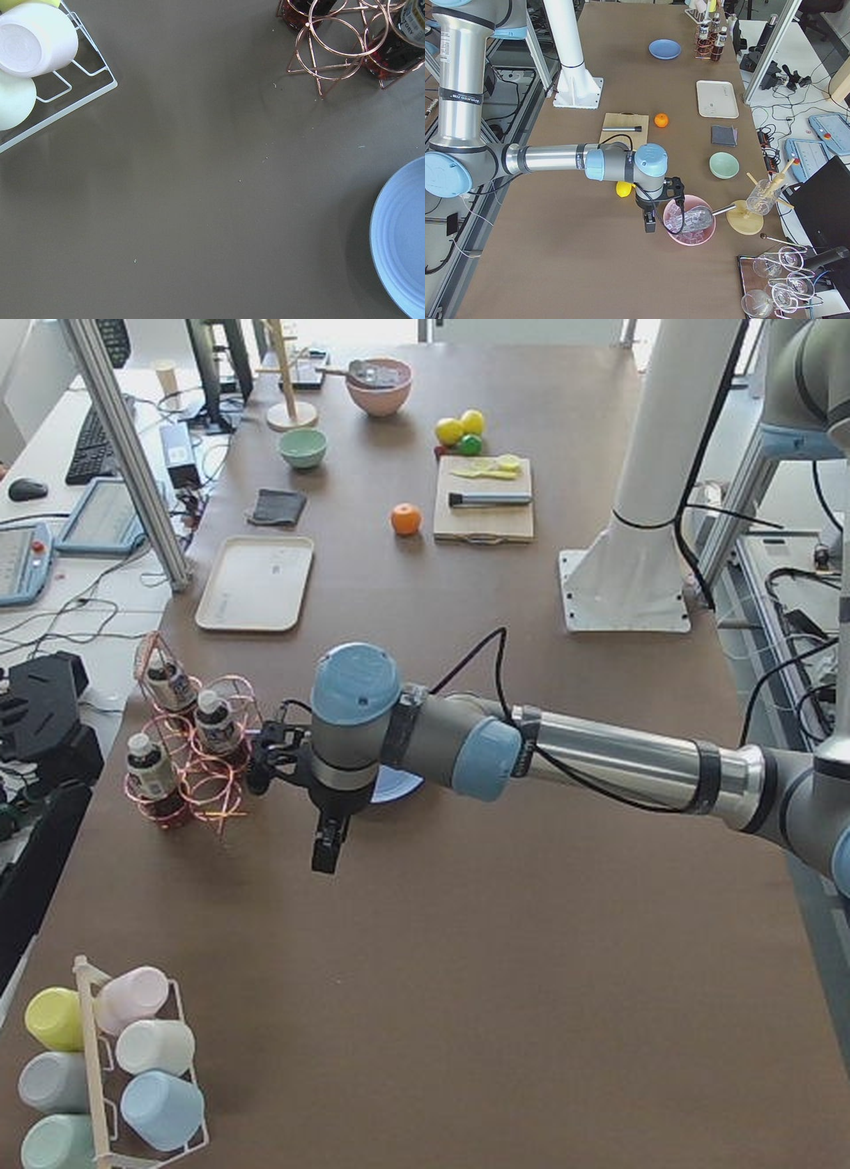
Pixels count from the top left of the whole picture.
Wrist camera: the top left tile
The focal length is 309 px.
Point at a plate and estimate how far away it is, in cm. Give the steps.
Position in the image: (402, 246)
Edges: (396, 171), (396, 305)
Size in the image = 305 - 171 = 134 px
Physical size: about 16.2 cm
Distance = focal length * physical size / size in the image = 309 * 16.2 / 134 = 37.4 cm
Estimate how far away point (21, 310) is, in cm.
39.8
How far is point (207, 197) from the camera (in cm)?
42.0
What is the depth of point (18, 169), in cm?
43.1
